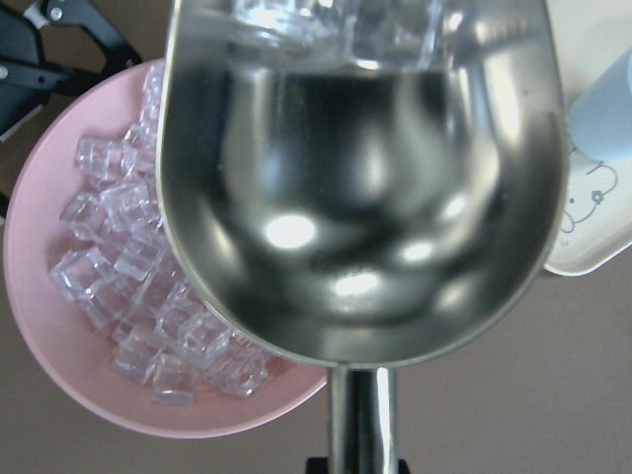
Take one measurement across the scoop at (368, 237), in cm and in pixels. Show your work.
Physical size: about 9.8 cm
Edges: (168, 237), (555, 237)
Size in pixels = 555 - 168 = 387 px
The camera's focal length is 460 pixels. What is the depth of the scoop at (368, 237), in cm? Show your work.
Depth = focal length * physical size / size in pixels = 460 * 9.8 / 387 = 11.6 cm
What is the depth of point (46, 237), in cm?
28.8
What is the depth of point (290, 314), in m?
0.119
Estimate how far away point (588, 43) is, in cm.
39.4
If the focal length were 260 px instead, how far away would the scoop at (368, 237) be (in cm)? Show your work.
Depth = focal length * physical size / size in pixels = 260 * 9.8 / 387 = 6.6 cm
